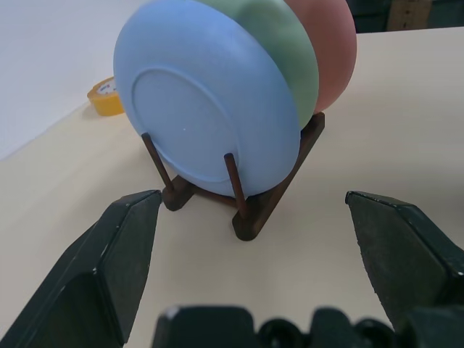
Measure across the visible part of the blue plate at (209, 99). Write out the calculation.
Actual span ≈ 16.1 cm
Edge pixels: (131, 17), (283, 177)
Span in the image = √((283 - 131)² + (177 - 17)²) = 221 px
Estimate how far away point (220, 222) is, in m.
0.283
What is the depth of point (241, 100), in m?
0.181
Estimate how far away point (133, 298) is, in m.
0.074
